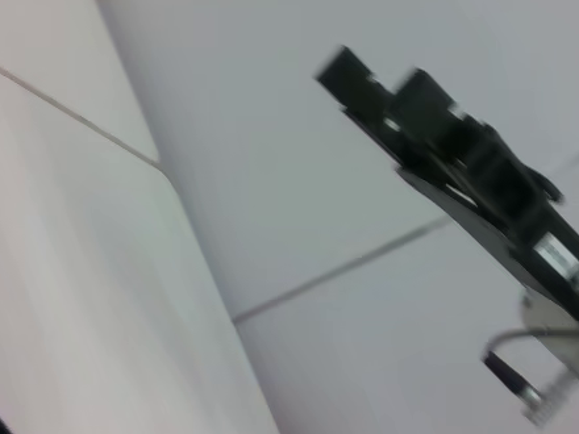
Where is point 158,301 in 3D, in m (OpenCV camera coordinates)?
(-0.094, 0.061, 0.573)

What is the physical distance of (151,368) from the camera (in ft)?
1.645

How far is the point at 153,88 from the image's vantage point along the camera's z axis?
79.3 cm

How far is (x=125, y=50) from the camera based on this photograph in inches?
31.61

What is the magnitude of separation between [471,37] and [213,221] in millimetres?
295

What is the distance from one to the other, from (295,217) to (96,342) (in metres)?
0.337

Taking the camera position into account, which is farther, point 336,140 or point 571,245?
point 336,140

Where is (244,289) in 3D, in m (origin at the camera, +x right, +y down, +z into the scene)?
(-0.043, 0.069, 0.755)

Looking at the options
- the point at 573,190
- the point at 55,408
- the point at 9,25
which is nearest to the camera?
the point at 55,408

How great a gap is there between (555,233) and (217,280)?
41.4cm

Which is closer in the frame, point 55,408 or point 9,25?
point 55,408

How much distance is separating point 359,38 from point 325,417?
0.353m

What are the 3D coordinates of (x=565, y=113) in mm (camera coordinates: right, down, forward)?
(243, -92, 719)

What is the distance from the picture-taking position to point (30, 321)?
0.384 m

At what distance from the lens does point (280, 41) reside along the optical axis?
0.776 meters

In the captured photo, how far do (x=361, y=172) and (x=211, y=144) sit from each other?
0.149 m

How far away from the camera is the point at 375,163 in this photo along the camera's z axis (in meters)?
0.746

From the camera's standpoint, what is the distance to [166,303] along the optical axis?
0.587 metres

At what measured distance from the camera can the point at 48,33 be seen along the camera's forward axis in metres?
0.614

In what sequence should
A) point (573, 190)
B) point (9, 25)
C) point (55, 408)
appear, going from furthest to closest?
point (573, 190) → point (9, 25) → point (55, 408)

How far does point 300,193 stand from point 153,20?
23.4 cm

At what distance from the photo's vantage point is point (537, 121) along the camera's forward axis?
2.371 ft

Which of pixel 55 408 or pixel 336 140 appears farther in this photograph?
pixel 336 140
